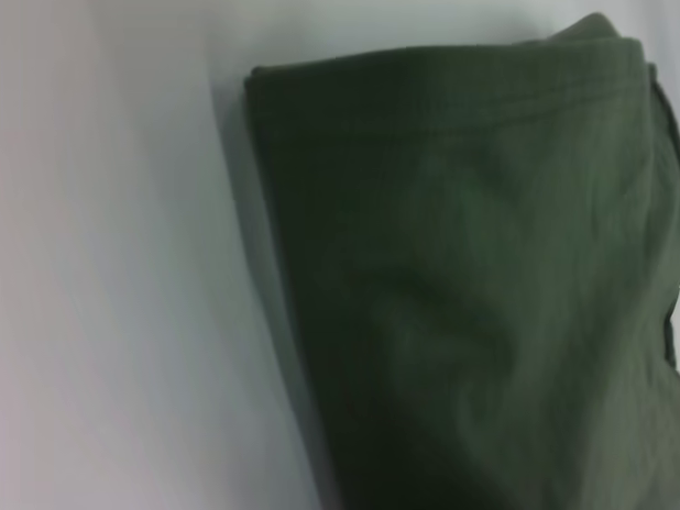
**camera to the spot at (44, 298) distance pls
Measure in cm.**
12.8cm

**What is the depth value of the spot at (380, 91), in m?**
0.160m

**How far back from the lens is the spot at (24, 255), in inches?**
5.0in

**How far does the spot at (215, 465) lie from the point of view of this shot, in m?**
0.152m

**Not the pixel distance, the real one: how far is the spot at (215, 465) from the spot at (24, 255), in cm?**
6.2cm

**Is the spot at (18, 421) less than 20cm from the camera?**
yes

